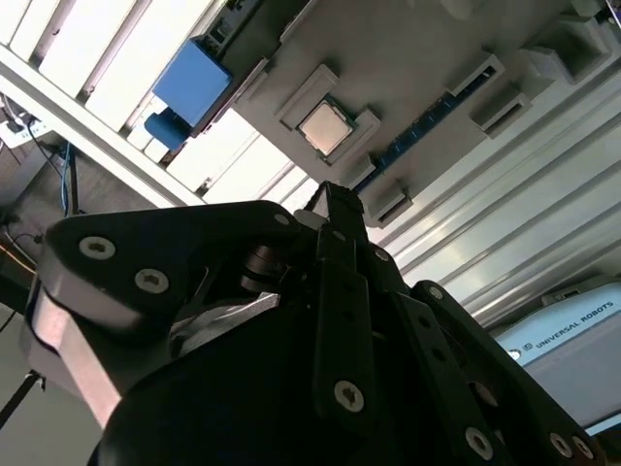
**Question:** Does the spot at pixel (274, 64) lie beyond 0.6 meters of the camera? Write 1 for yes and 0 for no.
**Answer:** 0

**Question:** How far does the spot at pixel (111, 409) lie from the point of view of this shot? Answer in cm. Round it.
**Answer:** 6 centimeters

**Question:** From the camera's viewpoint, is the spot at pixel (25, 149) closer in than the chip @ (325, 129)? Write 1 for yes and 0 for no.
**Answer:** 0

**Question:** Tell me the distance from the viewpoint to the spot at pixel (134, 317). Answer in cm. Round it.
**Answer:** 7 centimeters

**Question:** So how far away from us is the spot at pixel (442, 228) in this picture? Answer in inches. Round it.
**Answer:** 14 inches

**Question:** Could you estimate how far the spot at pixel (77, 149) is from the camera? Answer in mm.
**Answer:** 1206 millimeters

